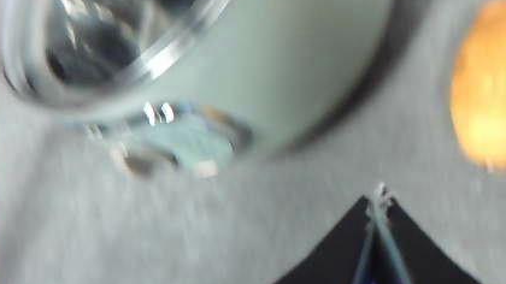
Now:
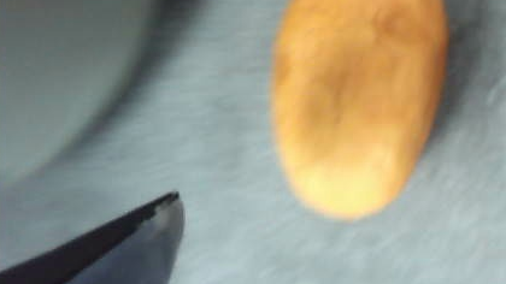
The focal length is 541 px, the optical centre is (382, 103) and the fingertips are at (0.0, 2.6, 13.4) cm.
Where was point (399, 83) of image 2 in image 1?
out of view
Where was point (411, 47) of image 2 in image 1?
out of view
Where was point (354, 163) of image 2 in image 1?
[503, 114]
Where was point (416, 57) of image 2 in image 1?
out of view
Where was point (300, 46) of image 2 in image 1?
[473, 52]
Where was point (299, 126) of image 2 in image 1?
[469, 96]
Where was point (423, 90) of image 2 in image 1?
out of view
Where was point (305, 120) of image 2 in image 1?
[473, 92]
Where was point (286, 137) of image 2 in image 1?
[458, 105]
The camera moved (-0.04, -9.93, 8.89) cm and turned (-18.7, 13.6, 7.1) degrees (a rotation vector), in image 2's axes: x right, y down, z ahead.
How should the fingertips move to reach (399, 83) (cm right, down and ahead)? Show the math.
Match in image 1: out of view, so can't triangulate
Depth by eye ≈ 16.4 cm
Right of the camera = (x - centre x) * depth / focal length = (399 - 382) * 16.4 / 541 = 0.5 cm
Down from the camera = (y - centre y) * depth / focal length = (83 - 103) * 16.4 / 541 = -0.6 cm
Offset = (right, down, depth) - fingertips = (0.5, -0.6, 16.4) - (0.0, 2.6, 13.4) = (0.5, -3.2, 3.0) cm
Between the fingers? no
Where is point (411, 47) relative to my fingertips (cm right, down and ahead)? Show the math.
Match in image 1: out of view, so can't triangulate
Depth by eye ≈ 16.6 cm
Right of the camera = (x - centre x) * depth / focal length = (411 - 382) * 16.6 / 541 = 0.9 cm
Down from the camera = (y - centre y) * depth / focal length = (47 - 103) * 16.6 / 541 = -1.7 cm
Offset = (right, down, depth) - fingertips = (0.9, -1.7, 16.6) - (0.0, 2.6, 13.4) = (0.9, -4.3, 3.2) cm
Between the fingers? no
